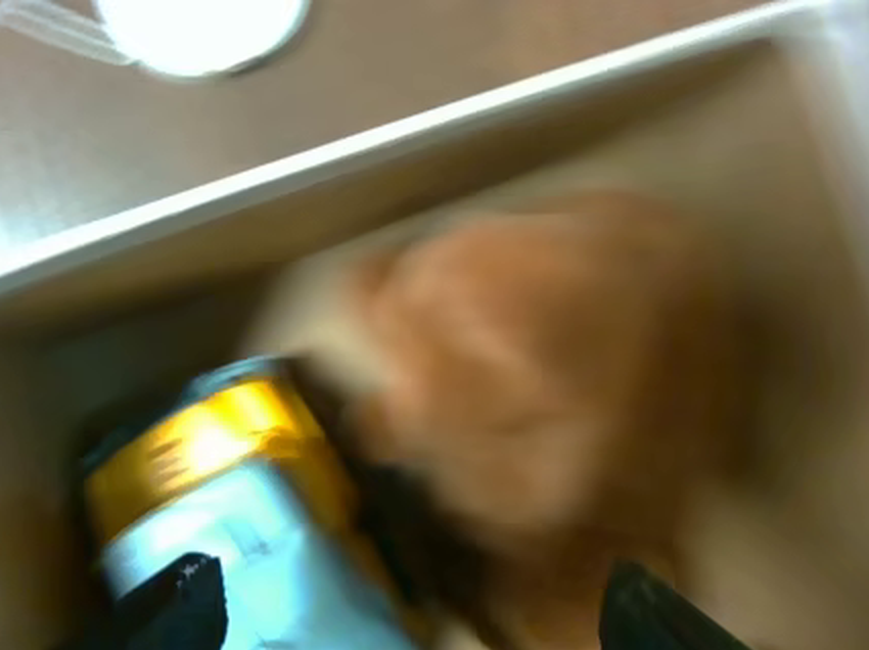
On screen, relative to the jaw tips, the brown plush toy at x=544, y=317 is higher.
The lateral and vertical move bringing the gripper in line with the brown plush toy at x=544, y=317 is 1.1 inches right and 1.0 inches up.
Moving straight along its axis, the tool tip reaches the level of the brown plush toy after 2.1 inches.
